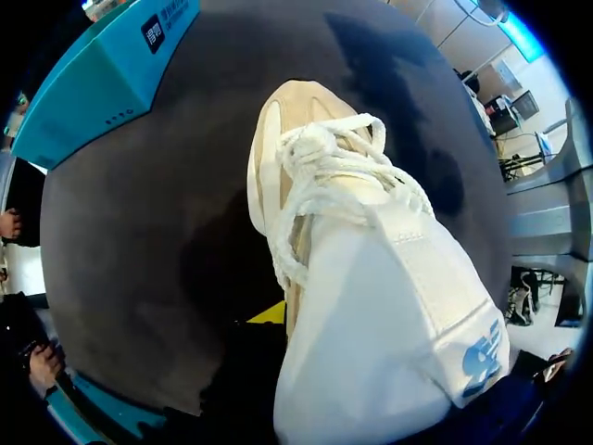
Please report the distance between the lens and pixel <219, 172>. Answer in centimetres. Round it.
It's roughly 17 cm from the lens.
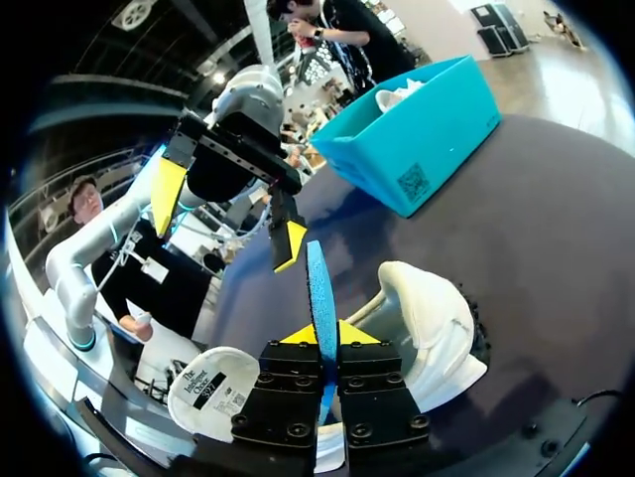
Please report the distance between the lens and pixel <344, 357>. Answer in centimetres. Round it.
It's roughly 7 cm from the lens.
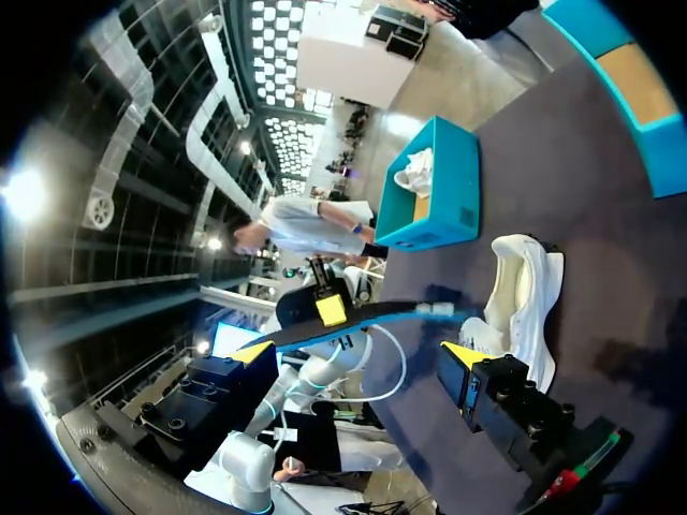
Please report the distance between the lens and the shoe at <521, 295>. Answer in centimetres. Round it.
It's roughly 29 cm from the lens.
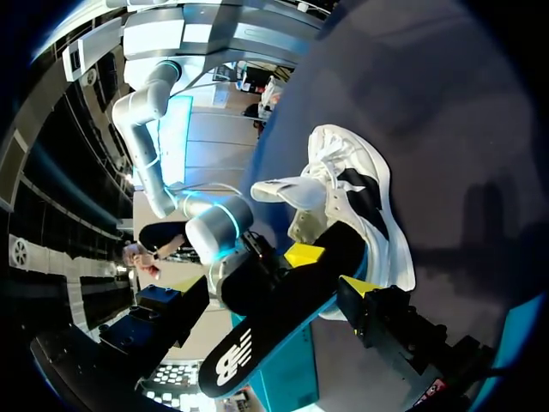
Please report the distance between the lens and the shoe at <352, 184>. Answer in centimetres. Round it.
It's roughly 20 cm from the lens.
